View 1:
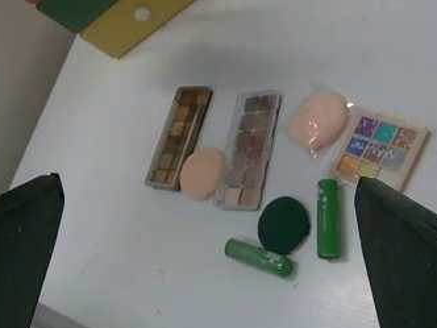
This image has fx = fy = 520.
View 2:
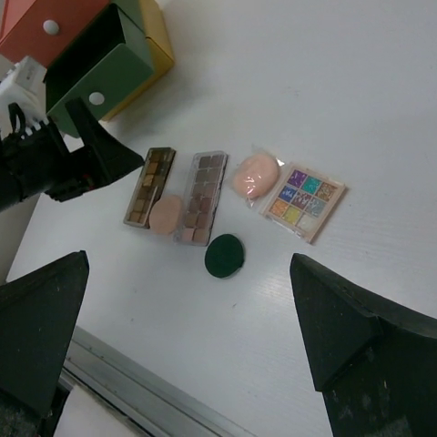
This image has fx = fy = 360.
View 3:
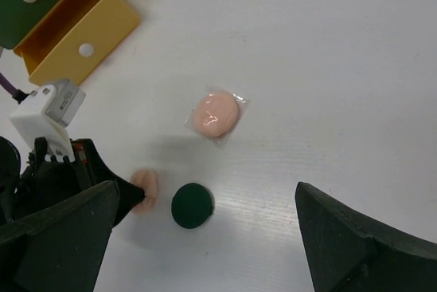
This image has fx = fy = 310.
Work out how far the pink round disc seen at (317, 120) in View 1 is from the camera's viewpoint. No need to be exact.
Its depth is about 491 millimeters.
